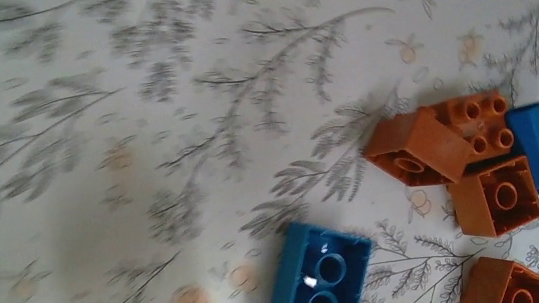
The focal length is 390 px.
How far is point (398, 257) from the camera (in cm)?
19.4
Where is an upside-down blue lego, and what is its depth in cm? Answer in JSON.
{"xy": [320, 286], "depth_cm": 16.4}
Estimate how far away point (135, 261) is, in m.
0.162
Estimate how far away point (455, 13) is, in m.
0.207
